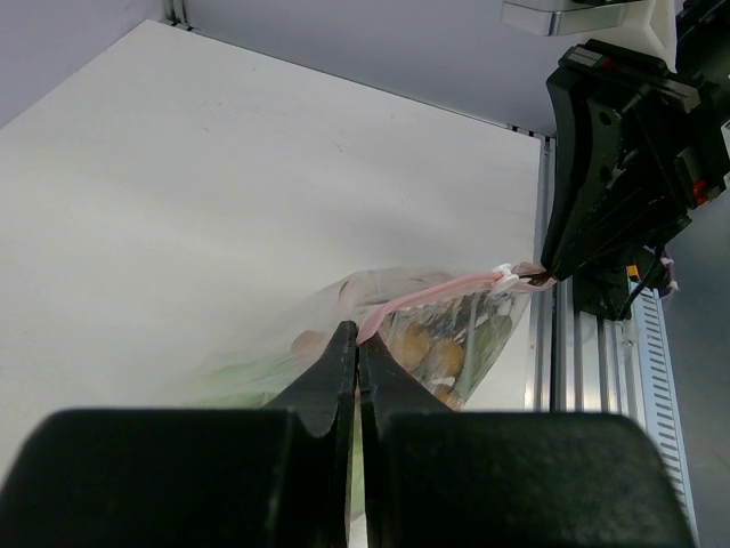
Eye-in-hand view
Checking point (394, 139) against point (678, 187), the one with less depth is point (678, 187).
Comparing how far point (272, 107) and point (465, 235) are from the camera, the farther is point (272, 107).
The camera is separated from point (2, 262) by 453 millimeters.
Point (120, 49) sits 696 millimeters from the camera.
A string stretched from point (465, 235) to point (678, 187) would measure 356 millimeters.
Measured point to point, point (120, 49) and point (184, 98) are 160 millimeters apart.
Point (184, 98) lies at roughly 652 millimeters from the camera.
